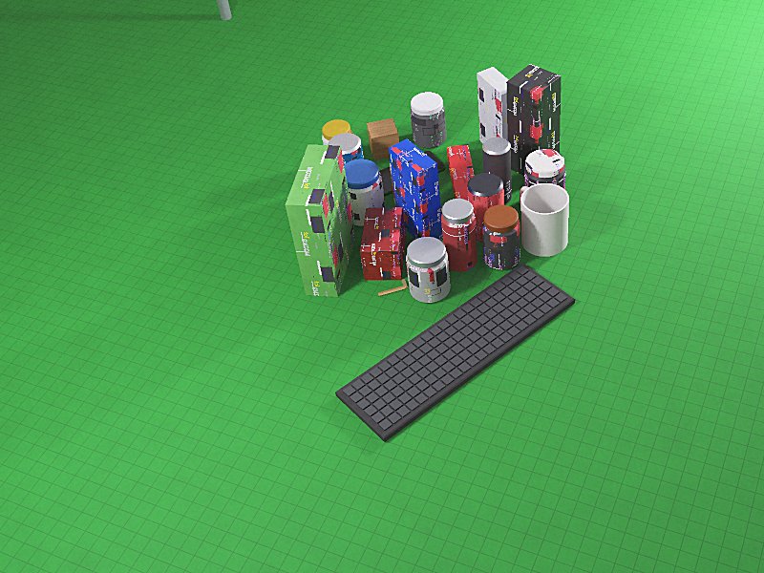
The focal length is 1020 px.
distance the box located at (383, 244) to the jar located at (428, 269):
0.12 metres.
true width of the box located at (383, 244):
0.08 metres.
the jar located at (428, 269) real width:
0.07 metres.
